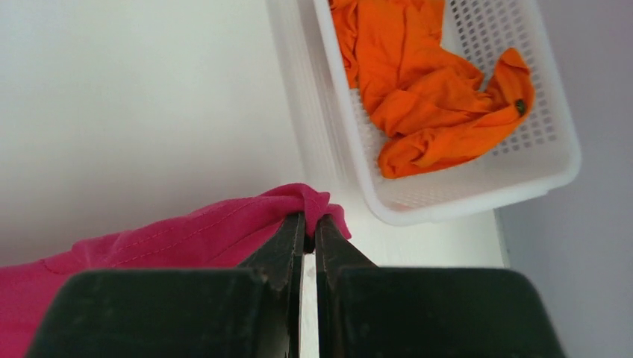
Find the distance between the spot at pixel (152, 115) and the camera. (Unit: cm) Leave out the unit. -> 34.9
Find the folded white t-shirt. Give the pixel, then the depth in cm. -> no folded white t-shirt in this image
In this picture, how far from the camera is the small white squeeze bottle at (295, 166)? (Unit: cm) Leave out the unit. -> not found
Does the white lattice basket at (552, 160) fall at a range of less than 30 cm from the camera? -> no
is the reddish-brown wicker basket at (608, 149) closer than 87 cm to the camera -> no reddish-brown wicker basket in view
